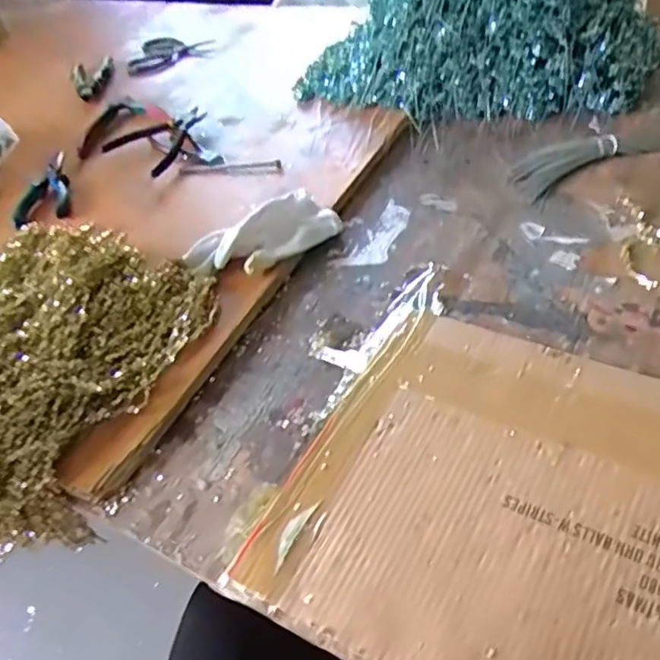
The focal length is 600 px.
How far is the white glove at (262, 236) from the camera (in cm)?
64.7
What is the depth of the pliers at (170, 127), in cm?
82.4
